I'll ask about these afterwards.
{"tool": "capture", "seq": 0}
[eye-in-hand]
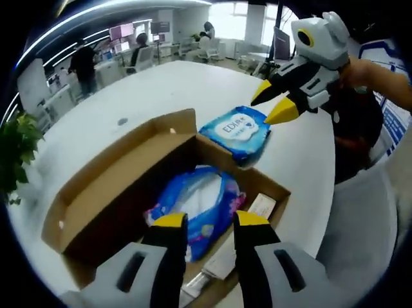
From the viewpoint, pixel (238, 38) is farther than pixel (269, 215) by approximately 126.5 in.
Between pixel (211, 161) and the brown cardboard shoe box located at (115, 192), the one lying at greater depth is pixel (211, 161).
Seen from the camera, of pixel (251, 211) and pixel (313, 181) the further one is pixel (313, 181).
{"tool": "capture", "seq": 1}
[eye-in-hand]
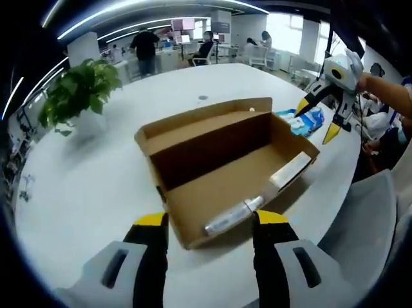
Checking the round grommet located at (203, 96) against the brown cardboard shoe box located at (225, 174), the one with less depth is the brown cardboard shoe box.
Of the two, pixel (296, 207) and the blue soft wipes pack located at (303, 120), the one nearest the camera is pixel (296, 207).
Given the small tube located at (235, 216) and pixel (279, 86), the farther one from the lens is pixel (279, 86).
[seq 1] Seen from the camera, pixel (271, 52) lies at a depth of 114.1 in.
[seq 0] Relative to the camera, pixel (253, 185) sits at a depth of 6.7 in.
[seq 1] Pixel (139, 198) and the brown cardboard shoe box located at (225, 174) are 7.5 in apart.
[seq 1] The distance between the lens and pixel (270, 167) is 11.6 in.
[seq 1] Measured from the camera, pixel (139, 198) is 9.5 in away.
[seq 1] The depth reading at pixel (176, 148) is 8.9 in.
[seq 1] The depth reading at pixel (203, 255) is 7.0 in.
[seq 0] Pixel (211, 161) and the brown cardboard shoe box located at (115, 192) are 5.5 in apart.
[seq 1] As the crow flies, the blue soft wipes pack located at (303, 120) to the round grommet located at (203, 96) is 15.4 in.
